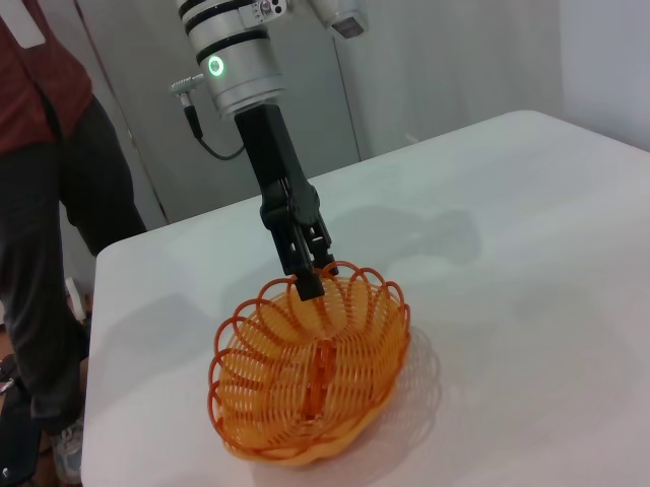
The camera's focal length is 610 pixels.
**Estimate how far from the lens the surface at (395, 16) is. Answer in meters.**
approximately 1.469 m

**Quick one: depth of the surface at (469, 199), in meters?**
approximately 0.684 m

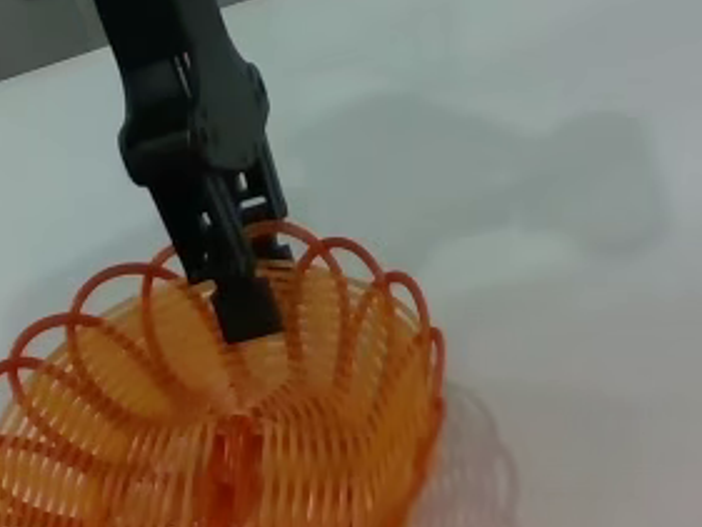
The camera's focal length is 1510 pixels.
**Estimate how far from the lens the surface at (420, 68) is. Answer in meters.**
approximately 0.719 m

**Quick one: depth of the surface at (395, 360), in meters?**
approximately 0.458 m

